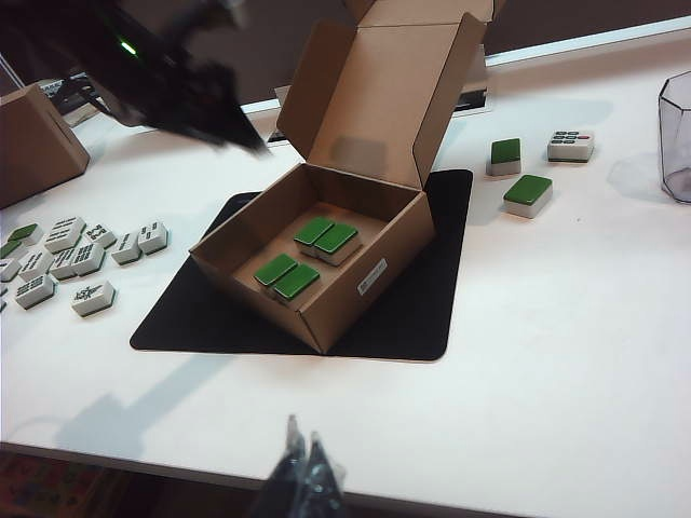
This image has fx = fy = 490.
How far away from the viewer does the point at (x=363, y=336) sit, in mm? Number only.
464
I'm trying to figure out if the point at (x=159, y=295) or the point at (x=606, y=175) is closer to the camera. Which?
point at (x=606, y=175)
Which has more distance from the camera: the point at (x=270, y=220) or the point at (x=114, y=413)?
point at (x=270, y=220)
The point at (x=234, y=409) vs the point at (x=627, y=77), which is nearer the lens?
point at (x=234, y=409)
